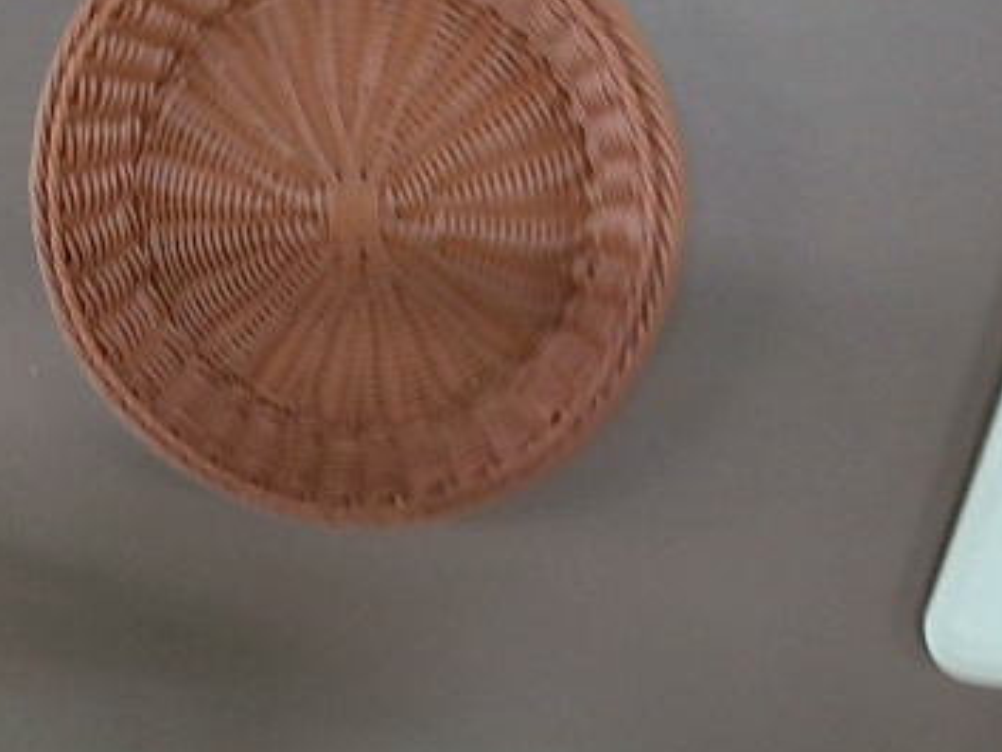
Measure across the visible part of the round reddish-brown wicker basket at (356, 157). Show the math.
True size ≈ 28.9 cm
Edges: (35, 192), (682, 192)
Size in pixels = 682 - 35 = 647 px
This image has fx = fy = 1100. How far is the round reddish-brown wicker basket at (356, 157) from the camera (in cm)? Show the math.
Distance = focal length · true size / size in pixels = 1100 · 28.9 / 647 = 49.1 cm
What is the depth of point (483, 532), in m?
0.598
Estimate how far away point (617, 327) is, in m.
0.503
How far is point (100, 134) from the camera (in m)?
0.511
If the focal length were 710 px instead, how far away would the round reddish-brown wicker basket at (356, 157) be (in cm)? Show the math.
Distance = focal length · true size / size in pixels = 710 · 28.9 / 647 = 31.7 cm
